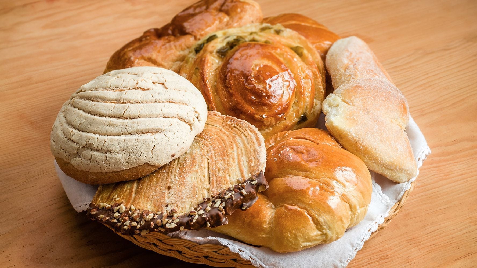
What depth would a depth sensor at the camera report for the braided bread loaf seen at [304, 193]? 457 mm.
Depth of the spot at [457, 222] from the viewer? 538 mm.
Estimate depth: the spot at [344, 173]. 467 mm.
